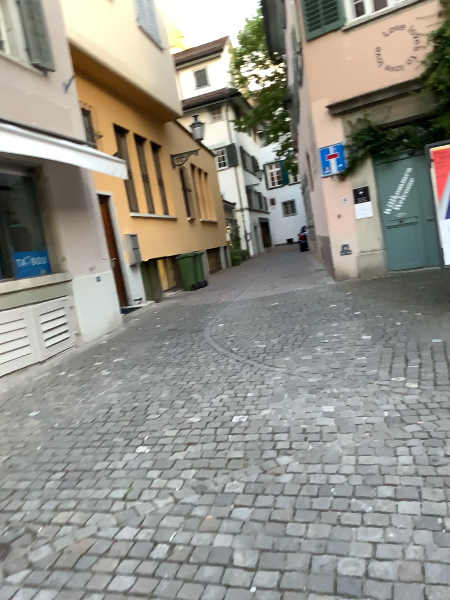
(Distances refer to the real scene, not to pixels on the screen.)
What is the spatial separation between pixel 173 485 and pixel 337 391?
5.49 feet

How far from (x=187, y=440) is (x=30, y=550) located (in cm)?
122

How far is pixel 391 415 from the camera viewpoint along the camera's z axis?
3338 millimetres

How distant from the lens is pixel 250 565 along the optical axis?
2057 mm

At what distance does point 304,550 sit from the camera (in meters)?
2.10

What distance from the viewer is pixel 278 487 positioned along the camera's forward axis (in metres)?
2.63

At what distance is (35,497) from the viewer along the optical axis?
9.42 feet

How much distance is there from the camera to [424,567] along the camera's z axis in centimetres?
192

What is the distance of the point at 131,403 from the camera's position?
4273 millimetres

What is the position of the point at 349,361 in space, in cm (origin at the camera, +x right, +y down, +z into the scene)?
(118, 63, 466)

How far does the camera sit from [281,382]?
4.37m

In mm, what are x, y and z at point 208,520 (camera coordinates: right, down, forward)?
(-74, 1103, 2412)

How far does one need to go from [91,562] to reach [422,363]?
3.15m

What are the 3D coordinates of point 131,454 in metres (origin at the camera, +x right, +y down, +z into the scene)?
(-0.61, 1.06, 3.26)

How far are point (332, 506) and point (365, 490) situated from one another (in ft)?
0.71

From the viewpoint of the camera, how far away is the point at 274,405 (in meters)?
3.81
